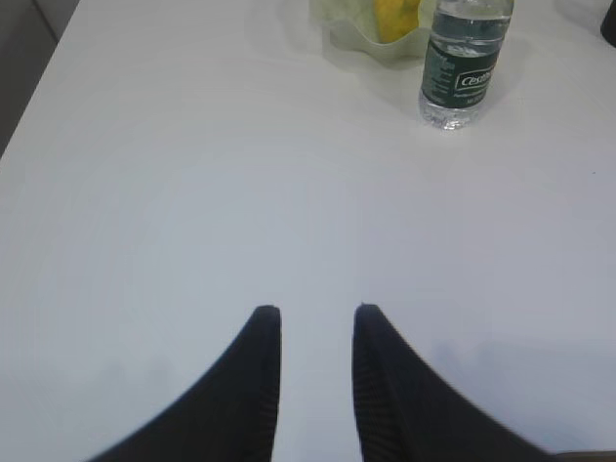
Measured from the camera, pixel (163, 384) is 33.0cm away.
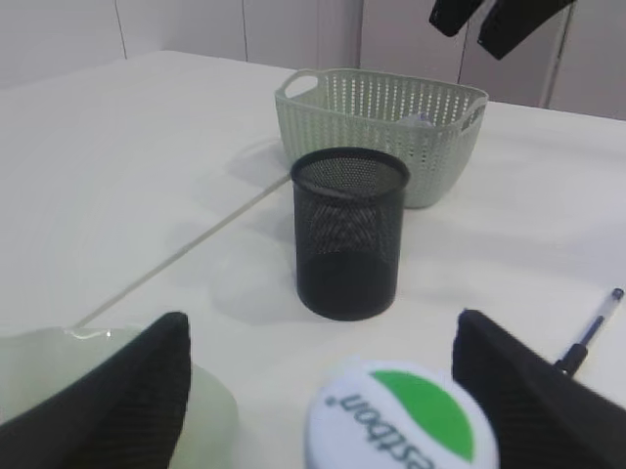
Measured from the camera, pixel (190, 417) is 24.2cm away.
